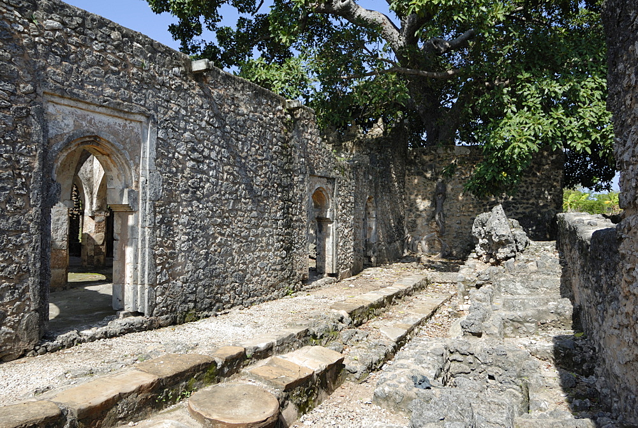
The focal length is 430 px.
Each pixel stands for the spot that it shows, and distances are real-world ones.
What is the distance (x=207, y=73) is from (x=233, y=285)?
3.53 m

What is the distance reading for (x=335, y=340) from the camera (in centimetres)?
650

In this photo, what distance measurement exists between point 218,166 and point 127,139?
1.64 meters

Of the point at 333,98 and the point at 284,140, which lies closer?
the point at 284,140

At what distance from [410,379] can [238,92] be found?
550cm

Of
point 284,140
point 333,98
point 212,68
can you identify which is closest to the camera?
point 212,68

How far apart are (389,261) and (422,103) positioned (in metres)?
6.30

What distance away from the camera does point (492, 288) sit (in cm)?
866

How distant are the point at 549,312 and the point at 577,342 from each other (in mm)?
1010

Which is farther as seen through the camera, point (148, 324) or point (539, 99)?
point (539, 99)

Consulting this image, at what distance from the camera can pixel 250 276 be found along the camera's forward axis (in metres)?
7.82

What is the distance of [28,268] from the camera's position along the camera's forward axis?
4.62m

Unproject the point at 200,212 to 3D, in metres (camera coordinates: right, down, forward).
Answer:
(-1.87, -0.03, 6.77)

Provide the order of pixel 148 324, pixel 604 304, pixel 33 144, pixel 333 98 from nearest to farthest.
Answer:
pixel 604 304 → pixel 33 144 → pixel 148 324 → pixel 333 98

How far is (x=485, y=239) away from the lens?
36.0ft

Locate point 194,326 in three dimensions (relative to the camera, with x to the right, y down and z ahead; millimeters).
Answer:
(-1788, 1622, 6203)

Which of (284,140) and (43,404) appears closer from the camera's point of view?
(43,404)

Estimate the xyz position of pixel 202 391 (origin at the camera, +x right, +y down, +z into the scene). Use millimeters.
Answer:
(-1027, 1567, 3797)

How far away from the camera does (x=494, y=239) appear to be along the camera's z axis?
1038cm

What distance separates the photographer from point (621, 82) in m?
3.05

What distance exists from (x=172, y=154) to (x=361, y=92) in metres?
7.61

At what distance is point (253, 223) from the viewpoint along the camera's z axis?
7973 millimetres

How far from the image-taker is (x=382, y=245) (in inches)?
588
